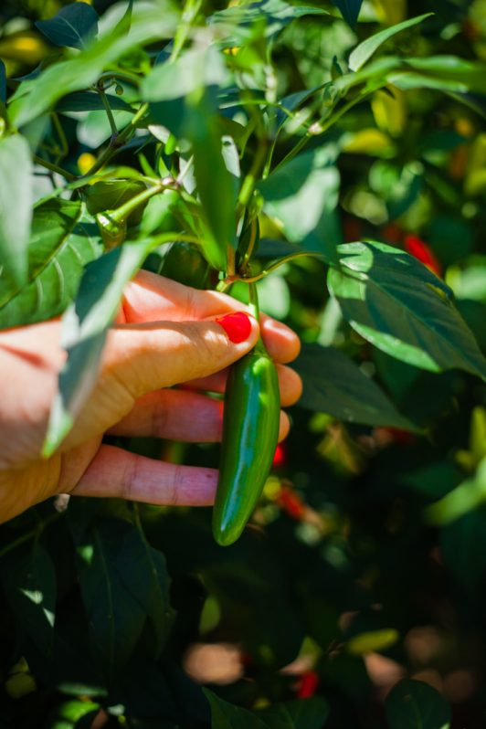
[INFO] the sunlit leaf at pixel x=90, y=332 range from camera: 31.6 centimetres
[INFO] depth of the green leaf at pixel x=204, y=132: 30.8 centimetres
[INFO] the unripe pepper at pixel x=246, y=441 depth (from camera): 42.4 centimetres
